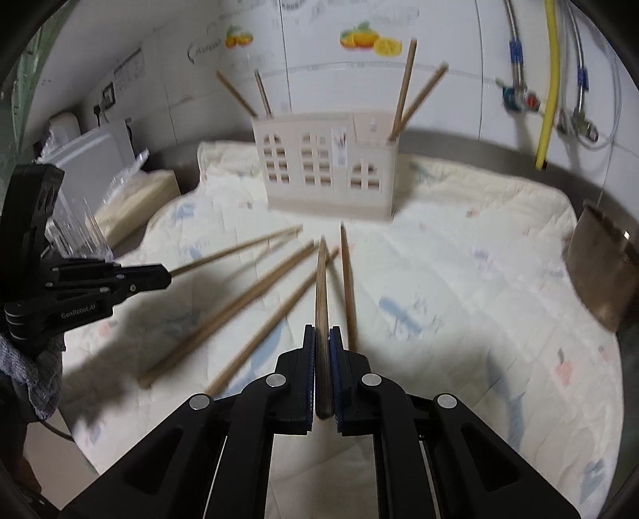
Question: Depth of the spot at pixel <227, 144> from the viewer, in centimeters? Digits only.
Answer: 40.3

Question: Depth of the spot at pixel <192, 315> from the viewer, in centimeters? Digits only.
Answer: 21.7

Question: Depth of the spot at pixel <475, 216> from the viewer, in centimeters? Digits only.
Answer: 31.1

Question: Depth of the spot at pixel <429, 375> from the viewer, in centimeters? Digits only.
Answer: 15.4

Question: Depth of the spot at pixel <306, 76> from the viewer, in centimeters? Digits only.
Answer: 32.2

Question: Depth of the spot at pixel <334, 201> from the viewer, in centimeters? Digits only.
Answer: 31.6

